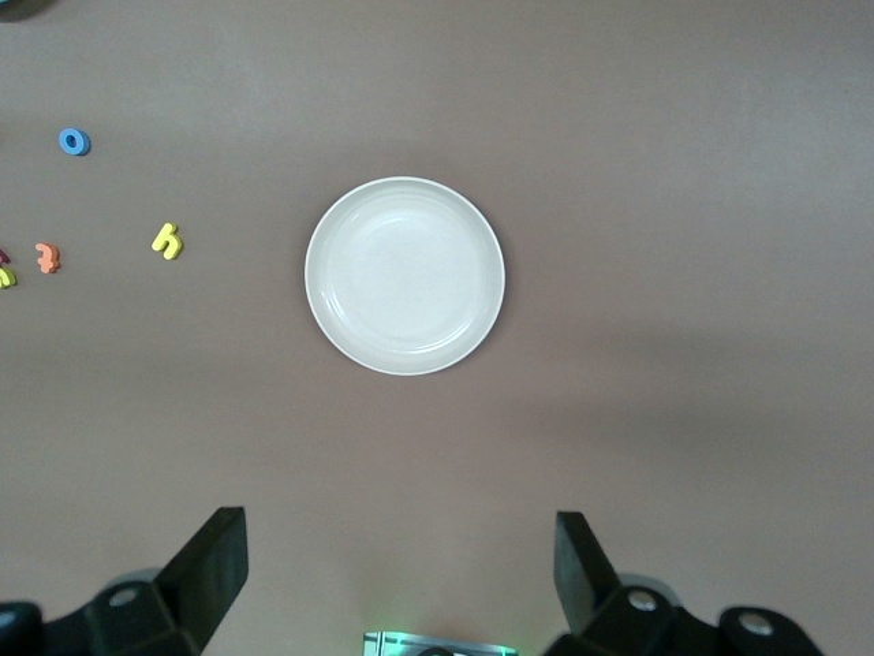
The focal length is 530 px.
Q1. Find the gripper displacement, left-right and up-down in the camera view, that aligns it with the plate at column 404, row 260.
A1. Needs 2.2 centimeters left and 8.7 centimeters up to point at the plate.

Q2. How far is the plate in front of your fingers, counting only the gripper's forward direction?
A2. Looks like 38.9 centimeters.

